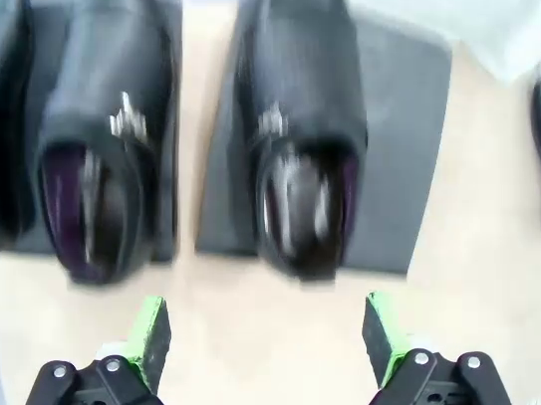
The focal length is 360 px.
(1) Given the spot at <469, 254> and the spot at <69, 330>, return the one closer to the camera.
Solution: The spot at <69, 330>
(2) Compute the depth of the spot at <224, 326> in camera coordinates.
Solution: 37.3 centimetres
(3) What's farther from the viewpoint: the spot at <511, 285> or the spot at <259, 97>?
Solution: The spot at <511, 285>
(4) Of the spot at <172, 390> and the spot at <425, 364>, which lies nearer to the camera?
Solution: The spot at <425, 364>
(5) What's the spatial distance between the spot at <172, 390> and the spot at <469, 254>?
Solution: 40.7 centimetres
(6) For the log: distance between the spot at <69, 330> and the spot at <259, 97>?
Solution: 32.6 centimetres
